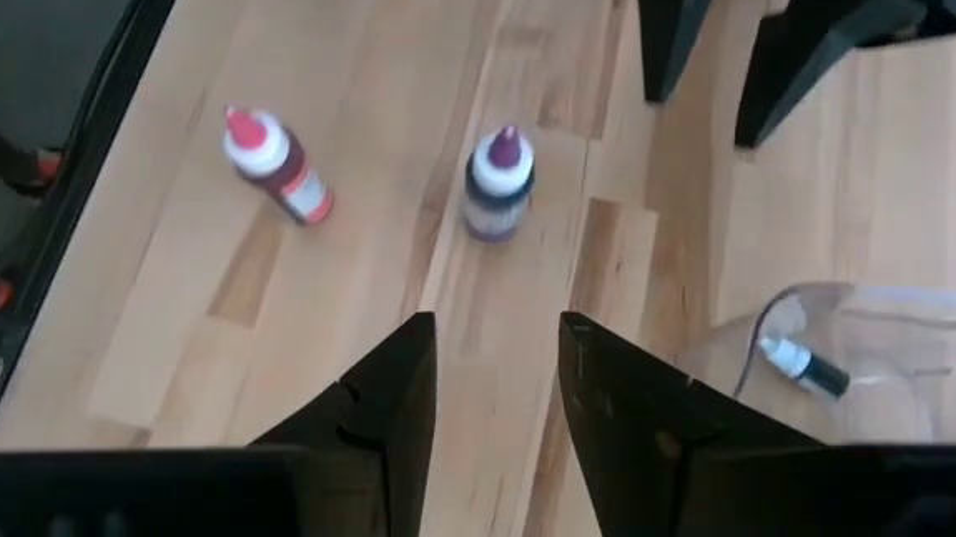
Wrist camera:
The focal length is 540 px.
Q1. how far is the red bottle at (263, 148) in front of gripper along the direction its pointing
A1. 6 in.

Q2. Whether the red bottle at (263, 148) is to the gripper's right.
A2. No.

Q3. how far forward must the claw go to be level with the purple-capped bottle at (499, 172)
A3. 6 in.

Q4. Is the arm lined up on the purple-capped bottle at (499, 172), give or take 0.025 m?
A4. Yes.

